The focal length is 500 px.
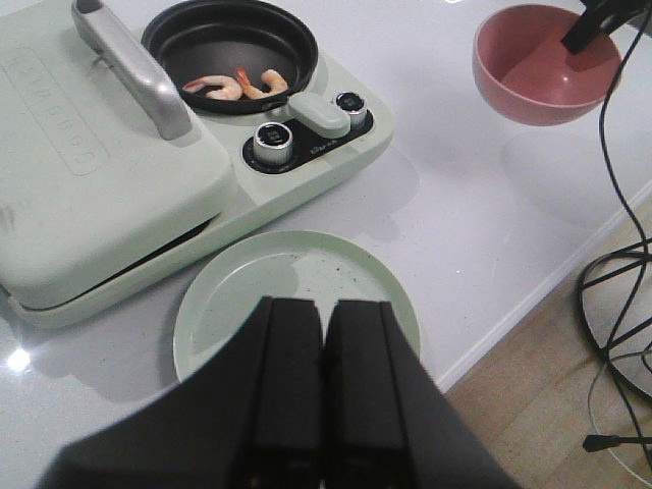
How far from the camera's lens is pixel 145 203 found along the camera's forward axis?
12.99 inches

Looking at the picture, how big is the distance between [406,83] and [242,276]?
13.16 inches

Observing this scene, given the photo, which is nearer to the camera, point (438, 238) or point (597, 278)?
point (438, 238)

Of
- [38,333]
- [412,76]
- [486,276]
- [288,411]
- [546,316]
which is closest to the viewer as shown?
[288,411]

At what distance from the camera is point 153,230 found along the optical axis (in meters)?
0.332

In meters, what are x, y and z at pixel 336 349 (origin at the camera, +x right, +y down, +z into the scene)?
(0.002, 0.024, 0.093)

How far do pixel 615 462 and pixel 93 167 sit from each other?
1305mm

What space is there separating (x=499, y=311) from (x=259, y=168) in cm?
23.9

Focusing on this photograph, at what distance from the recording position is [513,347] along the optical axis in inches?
51.06

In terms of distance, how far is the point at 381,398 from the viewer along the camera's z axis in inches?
3.03

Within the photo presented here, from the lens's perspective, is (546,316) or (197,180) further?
(546,316)

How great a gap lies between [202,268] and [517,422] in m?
1.040

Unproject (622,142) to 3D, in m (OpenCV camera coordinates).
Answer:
(0.346, -0.093, 0.590)

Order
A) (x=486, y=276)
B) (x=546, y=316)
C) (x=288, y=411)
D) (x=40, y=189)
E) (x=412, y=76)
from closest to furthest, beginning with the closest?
(x=288, y=411)
(x=40, y=189)
(x=486, y=276)
(x=412, y=76)
(x=546, y=316)

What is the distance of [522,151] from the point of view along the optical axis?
21.98 inches

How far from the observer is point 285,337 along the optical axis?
95mm

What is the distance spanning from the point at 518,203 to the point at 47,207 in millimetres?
420

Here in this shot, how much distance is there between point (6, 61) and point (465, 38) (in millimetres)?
540

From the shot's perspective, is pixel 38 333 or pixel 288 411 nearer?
pixel 288 411

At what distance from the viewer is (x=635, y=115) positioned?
624mm

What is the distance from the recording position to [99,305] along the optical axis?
348mm

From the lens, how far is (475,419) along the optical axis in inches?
46.38

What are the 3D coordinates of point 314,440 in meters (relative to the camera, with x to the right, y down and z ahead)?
(-0.002, 0.030, 0.069)
